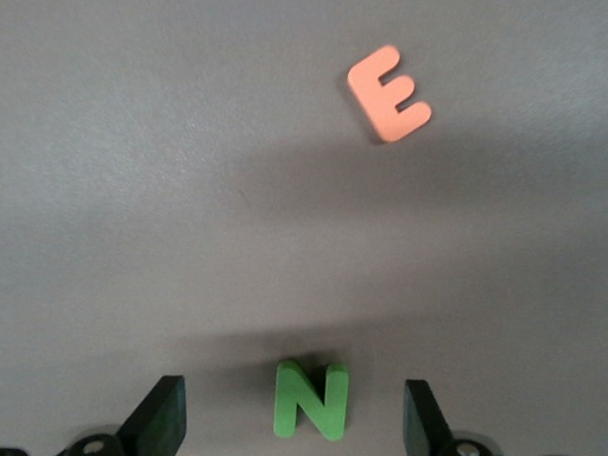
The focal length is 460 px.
Give me the depth of the spot at pixel (198,215). Give it in meters. Roughly is fine. Return JSON.

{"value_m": 0.19}

What depth does the camera see the spot at pixel (274,188) at? Give it in meters. Roughly is fine. Return JSON.

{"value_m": 0.18}

So how far away from us is the spot at pixel (523,392) in this picture? Give it in meters. Roughly is fine. Return JSON.

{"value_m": 0.19}

The spot at pixel (496,314) — depth? Give it in meters. Roughly is fine. Return JSON.

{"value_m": 0.19}

depth of the spot at pixel (30,121)
Give it in meters. Roughly is fine. Return JSON.

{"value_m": 0.18}

